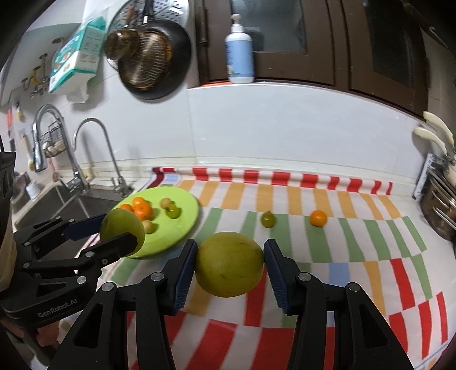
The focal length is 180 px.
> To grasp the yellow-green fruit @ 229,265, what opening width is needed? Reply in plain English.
0.045 m
